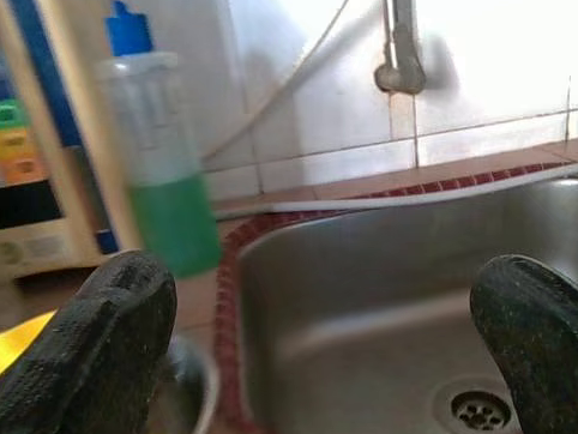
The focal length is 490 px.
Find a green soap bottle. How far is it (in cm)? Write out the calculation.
Position in the image: (166, 182)
Opposite edges: (124, 5), (187, 275)
Size in pixels = sqrt((187 - 124)**2 + (275 - 5)**2) = 277 px
Physical size ~ 20.1 cm
Distance from the camera = focal length * physical size / size in pixels = 490 * 20.1 / 277 = 35.6 cm
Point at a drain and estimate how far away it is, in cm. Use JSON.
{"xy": [477, 409], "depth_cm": 44.1}
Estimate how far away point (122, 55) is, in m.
0.335
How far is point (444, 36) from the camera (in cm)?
53.0
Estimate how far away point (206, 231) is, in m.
0.396
